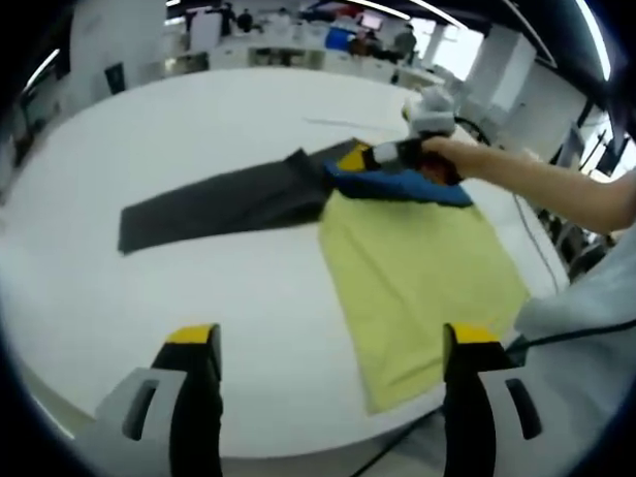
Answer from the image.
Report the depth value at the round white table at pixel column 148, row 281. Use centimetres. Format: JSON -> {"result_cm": 20.0}
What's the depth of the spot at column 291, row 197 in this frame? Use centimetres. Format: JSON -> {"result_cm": 30.7}
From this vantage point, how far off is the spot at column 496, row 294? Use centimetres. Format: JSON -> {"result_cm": 26.3}
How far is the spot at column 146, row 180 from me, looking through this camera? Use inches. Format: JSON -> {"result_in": 11.2}
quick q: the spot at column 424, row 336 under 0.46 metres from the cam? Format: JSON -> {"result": true}
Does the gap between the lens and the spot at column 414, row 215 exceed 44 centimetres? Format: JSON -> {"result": false}
